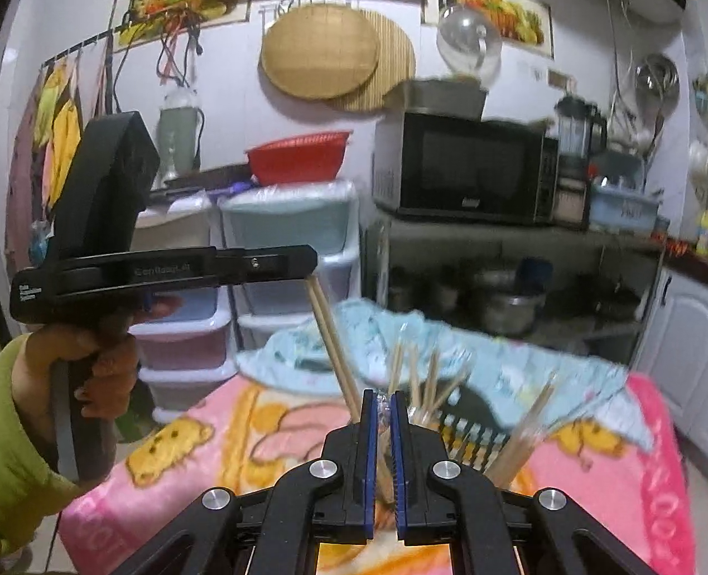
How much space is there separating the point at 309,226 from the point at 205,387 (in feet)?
1.887

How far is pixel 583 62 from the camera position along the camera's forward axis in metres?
1.011

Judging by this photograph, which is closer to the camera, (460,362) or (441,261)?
(460,362)

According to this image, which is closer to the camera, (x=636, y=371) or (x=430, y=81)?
(x=430, y=81)

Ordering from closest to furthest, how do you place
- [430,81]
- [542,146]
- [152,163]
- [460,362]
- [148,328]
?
1. [152,163]
2. [460,362]
3. [430,81]
4. [542,146]
5. [148,328]

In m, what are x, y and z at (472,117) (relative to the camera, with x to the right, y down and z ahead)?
(0.296, -0.449, 0.775)

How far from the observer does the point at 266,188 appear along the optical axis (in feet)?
2.577

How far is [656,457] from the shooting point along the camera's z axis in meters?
0.328

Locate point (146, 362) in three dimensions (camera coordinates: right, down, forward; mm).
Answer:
(-674, 224, 940)

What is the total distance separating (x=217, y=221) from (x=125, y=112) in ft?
2.435

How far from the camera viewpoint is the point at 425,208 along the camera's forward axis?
32.29 inches

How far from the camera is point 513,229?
84.5 centimetres

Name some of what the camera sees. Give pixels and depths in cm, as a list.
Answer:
- black slotted utensil holder (463, 430): 33.3 cm
- microwave (463, 168): 78.8 cm

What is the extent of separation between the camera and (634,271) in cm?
113.1

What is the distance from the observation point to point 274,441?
454 millimetres

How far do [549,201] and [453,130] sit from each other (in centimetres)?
36.2

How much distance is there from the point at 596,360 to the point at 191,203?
99.9cm

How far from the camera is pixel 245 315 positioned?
93.6cm
